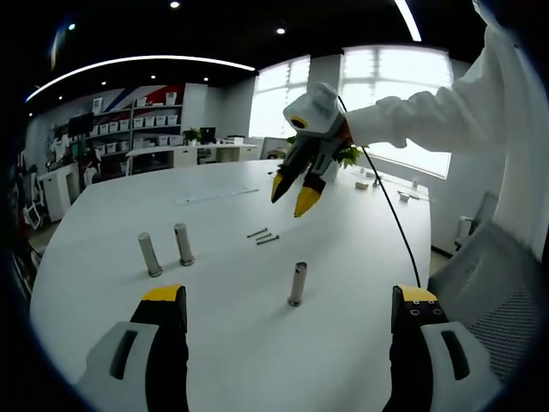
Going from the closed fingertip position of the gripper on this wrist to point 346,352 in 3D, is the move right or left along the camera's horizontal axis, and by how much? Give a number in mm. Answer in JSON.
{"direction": "right", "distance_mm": 62}

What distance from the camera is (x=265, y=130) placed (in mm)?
3886

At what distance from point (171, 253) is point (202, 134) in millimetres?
3788

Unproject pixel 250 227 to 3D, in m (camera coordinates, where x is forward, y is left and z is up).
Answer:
(0.384, 0.076, -0.037)

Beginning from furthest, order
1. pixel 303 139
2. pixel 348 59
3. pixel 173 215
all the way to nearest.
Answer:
1. pixel 348 59
2. pixel 173 215
3. pixel 303 139

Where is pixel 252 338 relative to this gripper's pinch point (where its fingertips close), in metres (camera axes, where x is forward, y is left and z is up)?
(0.039, 0.039, -0.077)

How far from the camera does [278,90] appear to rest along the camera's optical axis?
3347 mm

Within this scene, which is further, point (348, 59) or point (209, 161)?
point (209, 161)

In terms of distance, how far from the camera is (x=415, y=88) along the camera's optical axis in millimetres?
1538

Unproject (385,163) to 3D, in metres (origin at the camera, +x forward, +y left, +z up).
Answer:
(2.168, -1.354, 0.635)

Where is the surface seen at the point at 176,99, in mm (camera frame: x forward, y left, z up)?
(3975, 3310, 3302)

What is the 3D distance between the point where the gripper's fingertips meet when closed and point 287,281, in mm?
138

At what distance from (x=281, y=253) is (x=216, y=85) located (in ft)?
21.08

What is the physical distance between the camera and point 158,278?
20.1 centimetres

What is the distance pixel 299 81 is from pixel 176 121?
3.59 m

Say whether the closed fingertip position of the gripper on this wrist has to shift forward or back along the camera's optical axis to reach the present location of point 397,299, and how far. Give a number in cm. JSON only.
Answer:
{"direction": "back", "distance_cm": 2.7}

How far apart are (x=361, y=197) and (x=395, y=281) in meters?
0.50

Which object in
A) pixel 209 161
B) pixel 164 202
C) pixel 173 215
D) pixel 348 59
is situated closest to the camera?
pixel 173 215

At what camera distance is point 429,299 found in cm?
7.4

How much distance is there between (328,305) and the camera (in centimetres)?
20.9

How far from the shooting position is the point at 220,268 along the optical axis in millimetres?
253

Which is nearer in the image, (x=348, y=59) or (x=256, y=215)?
(x=256, y=215)

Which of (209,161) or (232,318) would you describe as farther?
(209,161)

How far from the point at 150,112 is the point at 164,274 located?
563.6 centimetres

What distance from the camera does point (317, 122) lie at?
22.5 centimetres

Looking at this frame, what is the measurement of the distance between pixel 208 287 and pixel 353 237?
1.033 feet

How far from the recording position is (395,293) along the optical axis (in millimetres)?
97
